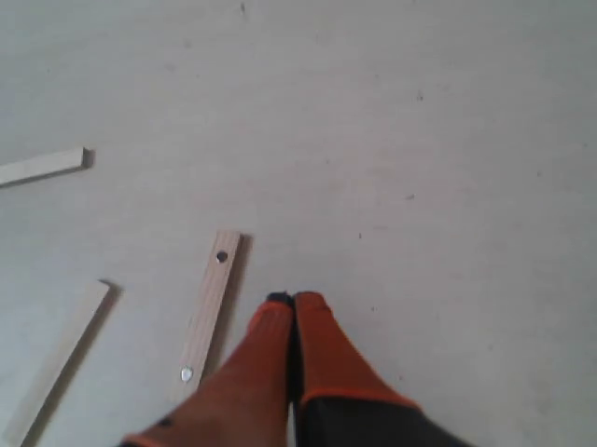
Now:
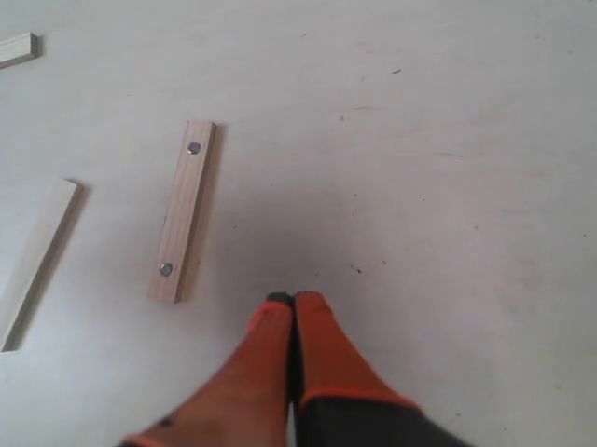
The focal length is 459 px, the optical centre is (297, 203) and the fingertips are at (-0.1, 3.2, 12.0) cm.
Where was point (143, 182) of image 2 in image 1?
[171, 286]
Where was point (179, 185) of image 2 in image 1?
[206, 290]
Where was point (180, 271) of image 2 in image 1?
[201, 374]
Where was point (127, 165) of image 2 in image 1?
[158, 269]
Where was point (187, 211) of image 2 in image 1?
[212, 316]
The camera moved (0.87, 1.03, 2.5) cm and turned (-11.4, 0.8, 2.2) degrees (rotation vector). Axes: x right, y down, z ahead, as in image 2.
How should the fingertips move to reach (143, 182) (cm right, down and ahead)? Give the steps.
Same point in image 1: (171, 286)
Lens distortion: small
With the camera's turn undone = (171, 286) rotated by (11.4, -0.8, -2.2) degrees = (168, 199)
Parallax in x = 168 - 143 = 25 px
Pixels from centre = 168 - 297 = -129 px
Depth = (focal length * move right - pixels from centre * move ahead) / parallax = (459 * 0.87 - (-129) * 2.5) / 25 = (399.33 - (-322.5)) / 25 = 721.83 / 25 = 28.9 cm
Right of the camera = (x - centre x) * depth / focal length = (143 - 297) * 28.9 / 459 = -9.7 cm
Down from the camera = (y - centre y) * depth / focal length = (182 - 203) * 28.9 / 459 = -1.3 cm
From the fingertips = (right, down, depth) - fingertips = (-9.7, -1.3, 28.9) - (-0.1, 3.2, 12.0) = (-9.6, -4.5, 16.9) cm
Between the fingers? no
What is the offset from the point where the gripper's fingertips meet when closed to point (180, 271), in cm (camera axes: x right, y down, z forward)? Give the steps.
Same point in image 1: (201, 374)
Lens distortion: small
With the camera's turn undone = (201, 374) rotated by (11.4, -0.8, -2.2) degrees = (204, 280)
Parallax in x = 204 - 180 = 24 px
Pixels from centre = 204 - 297 = -93 px
Depth = (focal length * move right - pixels from centre * move ahead) / parallax = (459 * 0.87 - (-93) * 2.5) / 24 = (399.33 - (-232.5)) / 24 = 631.83 / 24 = 26.3 cm
Right of the camera = (x - centre x) * depth / focal length = (180 - 297) * 26.3 / 459 = -6.7 cm
Down from the camera = (y - centre y) * depth / focal length = (271 - 203) * 26.3 / 459 = 3.9 cm
From the fingertips = (right, down, depth) - fingertips = (-6.7, 3.9, 26.3) - (-0.1, 3.2, 12.0) = (-6.6, 0.7, 14.3) cm
Between the fingers? no
